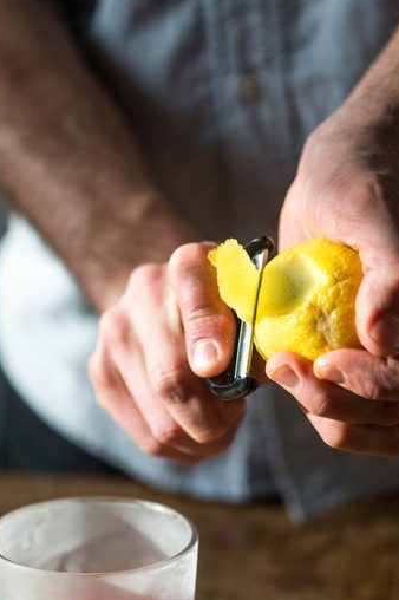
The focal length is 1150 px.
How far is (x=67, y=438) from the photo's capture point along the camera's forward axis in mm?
1086

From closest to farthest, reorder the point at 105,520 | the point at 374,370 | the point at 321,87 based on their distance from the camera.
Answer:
the point at 374,370 < the point at 105,520 < the point at 321,87

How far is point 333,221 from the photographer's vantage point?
0.56 m

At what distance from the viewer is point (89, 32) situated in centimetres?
102

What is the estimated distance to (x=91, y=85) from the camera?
37.9 inches

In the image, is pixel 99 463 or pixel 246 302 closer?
pixel 246 302

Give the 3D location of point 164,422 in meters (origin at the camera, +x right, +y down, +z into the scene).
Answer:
(-0.02, 0.07, 0.66)

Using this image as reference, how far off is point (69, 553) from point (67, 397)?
0.41 metres

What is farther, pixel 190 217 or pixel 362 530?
pixel 362 530

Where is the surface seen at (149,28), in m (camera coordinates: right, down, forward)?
(-0.04, -0.23, 0.99)

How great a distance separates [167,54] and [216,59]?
4 cm

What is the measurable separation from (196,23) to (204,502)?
1.36ft

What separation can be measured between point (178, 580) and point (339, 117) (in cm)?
27

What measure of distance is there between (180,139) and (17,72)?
15 centimetres

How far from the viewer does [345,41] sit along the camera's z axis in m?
0.92

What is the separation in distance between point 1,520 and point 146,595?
106 millimetres

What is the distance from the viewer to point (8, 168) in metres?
0.93

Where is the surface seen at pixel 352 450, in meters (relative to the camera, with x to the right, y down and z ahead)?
(0.08, 0.08, 0.61)

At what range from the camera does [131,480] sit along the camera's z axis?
106cm

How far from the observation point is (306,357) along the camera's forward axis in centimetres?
55

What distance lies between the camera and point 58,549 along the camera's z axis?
2.18 feet

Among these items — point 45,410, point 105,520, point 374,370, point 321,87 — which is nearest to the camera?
point 374,370

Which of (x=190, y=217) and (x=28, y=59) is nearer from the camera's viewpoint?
(x=190, y=217)
